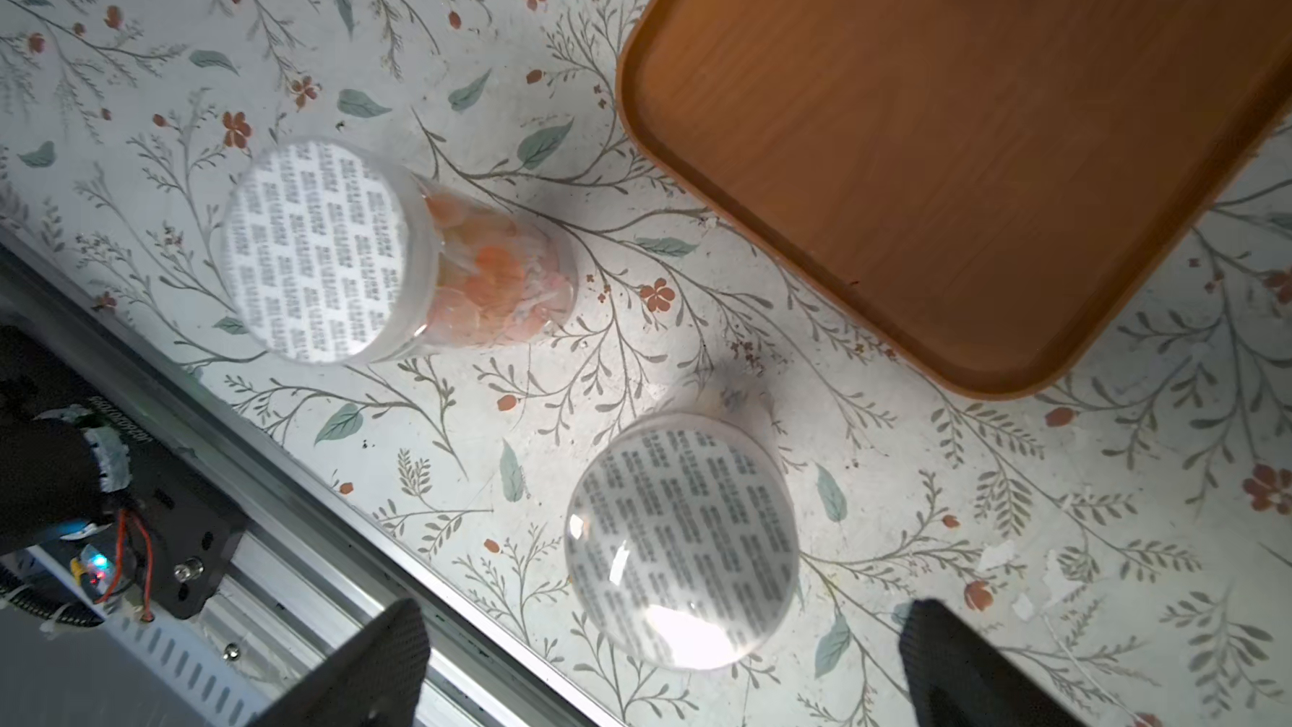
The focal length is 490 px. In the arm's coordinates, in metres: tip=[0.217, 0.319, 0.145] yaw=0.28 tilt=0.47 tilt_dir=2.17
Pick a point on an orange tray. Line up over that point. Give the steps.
Orange tray: at (965, 112)
Where the gripper would land: (685, 591)
Offset right in the picture ≈ 0.101 m
Offset up in the picture ≈ 0.142 m
Picture right, in the arm's axes = (cos(yaw), sin(yaw)) = (cos(0.28), sin(0.28)) = (0.961, 0.276)
Picture up, in the arm's axes = (-sin(yaw), cos(yaw)) = (-0.276, 0.961)
Move = offset right × picture right + offset up × picture up = 0.101 × (0.961, 0.276) + 0.142 × (-0.276, 0.961) = (0.058, 0.164) m
Goal = tip + move = (0.217, 0.319) + (0.058, 0.164) = (0.275, 0.483) m
Length of the move = √(0.058² + 0.164²) = 0.174 m
Lined up before the move (within 0.02 m)? 0.174 ≥ 0.02, so no
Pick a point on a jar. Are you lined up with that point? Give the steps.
Jar: at (368, 262)
Where the gripper would land: (685, 591)
Offset right in the picture ≈ -0.079 m
Offset up in the picture ≈ 0.070 m
Picture right, in the arm's axes = (cos(yaw), sin(yaw)) = (cos(0.28), sin(0.28)) = (0.961, 0.276)
Picture up, in the arm's axes = (-sin(yaw), cos(yaw)) = (-0.276, 0.961)
Move = offset right × picture right + offset up × picture up = -0.079 × (0.961, 0.276) + 0.070 × (-0.276, 0.961) = (-0.095, 0.045) m
Goal = tip + move = (0.217, 0.319) + (-0.095, 0.045) = (0.122, 0.364) m
Length of the move = √((-0.095)² + 0.045²) = 0.105 m
Lined up (within 0.02 m)? 0.105 ≥ 0.02, so no
